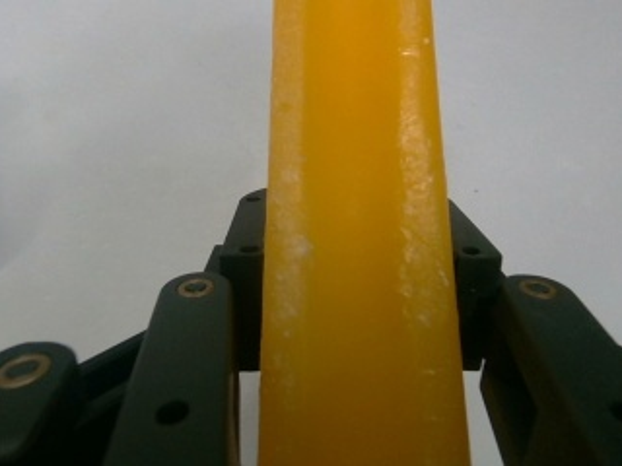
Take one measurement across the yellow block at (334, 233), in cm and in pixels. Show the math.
True size ≈ 3.3 cm
Edge pixels: (267, 233), (449, 233)
Size in the image = 449 - 267 = 182 px
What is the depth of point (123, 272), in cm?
16.8
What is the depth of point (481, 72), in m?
0.210
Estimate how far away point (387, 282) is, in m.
0.072
